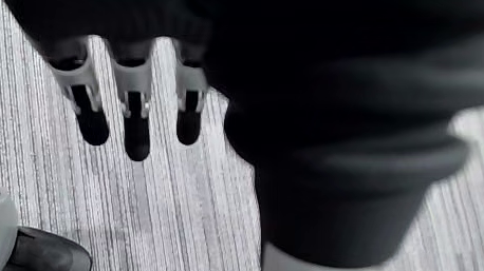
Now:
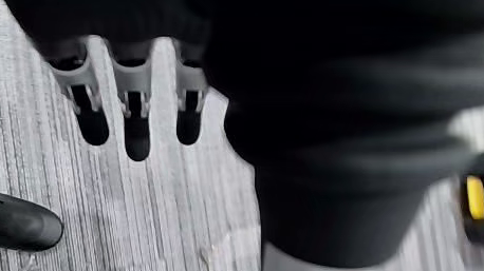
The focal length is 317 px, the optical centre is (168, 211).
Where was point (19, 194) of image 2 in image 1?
[49, 228]
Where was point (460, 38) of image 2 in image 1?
on the gripper
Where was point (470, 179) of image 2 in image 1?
out of view
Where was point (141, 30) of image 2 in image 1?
on the gripper
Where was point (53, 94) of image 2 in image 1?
hidden
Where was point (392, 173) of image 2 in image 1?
on the gripper
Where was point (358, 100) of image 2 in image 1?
on the gripper
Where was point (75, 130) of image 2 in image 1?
[104, 163]
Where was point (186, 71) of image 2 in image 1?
on the gripper
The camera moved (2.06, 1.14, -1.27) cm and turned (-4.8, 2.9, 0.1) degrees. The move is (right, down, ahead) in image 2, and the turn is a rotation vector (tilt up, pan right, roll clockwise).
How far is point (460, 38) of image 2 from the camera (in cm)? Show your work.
Match in image 1: it moves with the camera, so can't triangulate
Depth ~ 4.1 cm
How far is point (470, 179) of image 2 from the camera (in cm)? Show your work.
Match in image 1: out of view, so can't triangulate
Depth ~ 94.3 cm
